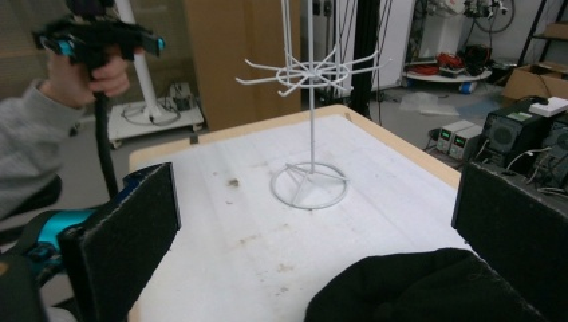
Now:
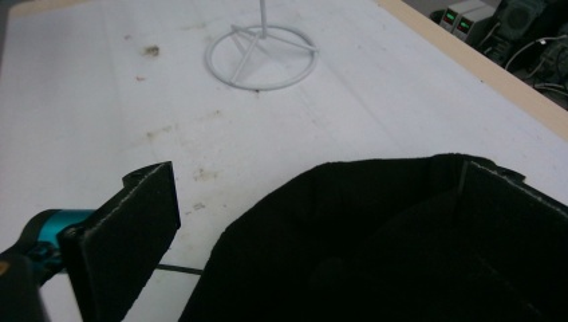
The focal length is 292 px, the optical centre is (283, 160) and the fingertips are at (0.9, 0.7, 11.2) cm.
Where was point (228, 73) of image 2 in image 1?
[289, 197]
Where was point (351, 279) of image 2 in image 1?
[397, 313]
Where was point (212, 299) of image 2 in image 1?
out of view
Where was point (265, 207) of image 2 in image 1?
[334, 285]
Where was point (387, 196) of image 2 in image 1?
[410, 275]
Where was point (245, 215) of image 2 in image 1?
[323, 290]
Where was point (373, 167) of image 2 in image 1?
[398, 258]
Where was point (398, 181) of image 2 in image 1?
[416, 266]
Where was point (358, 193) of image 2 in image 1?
[392, 274]
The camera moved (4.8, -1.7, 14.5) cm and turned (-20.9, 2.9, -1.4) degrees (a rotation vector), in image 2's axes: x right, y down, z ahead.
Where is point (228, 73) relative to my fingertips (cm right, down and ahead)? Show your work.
Same point in image 1: (289, 197)
Lens distortion: small
With the camera's turn undone = (289, 197) rotated by (20.9, -2.9, 1.4) degrees = (274, 89)
Shift in x = 274 - 228 = 46 px
Pixels from centre = 274 - 283 = -9 px
Depth = (focal length * move right - pixels from centre * move ahead) / shift = (292 * 4.8 - (-9) * 14.5) / 46 = (1401.6 - (-130.5)) / 46 = 1532.1 / 46 = 33.3 cm
Right of the camera = (x - centre x) * depth / focal length = (228 - 283) * 33.3 / 292 = -6.3 cm
Down from the camera = (y - centre y) * depth / focal length = (73 - 160) * 33.3 / 292 = -9.9 cm
Offset = (right, down, depth) - fingertips = (-6.3, -9.9, 33.3) - (0.9, 0.7, 11.2) = (-7.2, -10.6, 22.1) cm
Between the fingers? no
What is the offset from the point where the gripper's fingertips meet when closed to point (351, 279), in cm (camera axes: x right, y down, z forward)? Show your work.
Same point in image 1: (397, 313)
Lens distortion: small
With the camera's turn undone = (397, 313) rotated by (20.9, -2.9, 1.4) degrees = (367, 195)
Shift in y = 195 - 279 = -84 px
Pixels from centre = 195 - 160 = 35 px
Depth = (focal length * move down - pixels from centre * move ahead) / shift = (292 * (-1.7) - 35 * 14.5) / (-84) = (-496.4 - 507.5) / (-84) = -1003.9 / (-84) = 12.0 cm
Right of the camera = (x - centre x) * depth / focal length = (351 - 283) * 12.0 / 292 = 2.8 cm
Down from the camera = (y - centre y) * depth / focal length = (279 - 160) * 12.0 / 292 = 4.9 cm
Offset = (right, down, depth) - fingertips = (2.8, 4.9, 12.0) - (0.9, 0.7, 11.2) = (1.9, 4.2, 0.8) cm
Between the fingers? no
